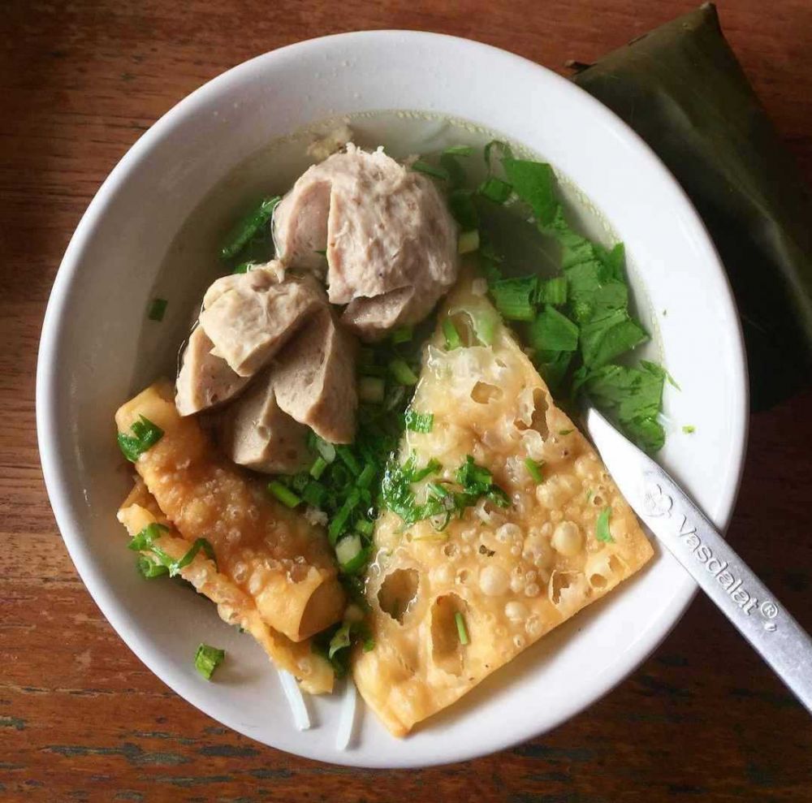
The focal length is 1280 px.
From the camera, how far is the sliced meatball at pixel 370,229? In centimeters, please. Approx. 31 cm.
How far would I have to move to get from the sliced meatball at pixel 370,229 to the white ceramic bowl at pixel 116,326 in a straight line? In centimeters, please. Approx. 7 cm.
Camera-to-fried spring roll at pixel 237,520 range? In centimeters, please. Approx. 32 cm.
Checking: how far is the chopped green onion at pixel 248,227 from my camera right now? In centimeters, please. Approx. 33 cm.
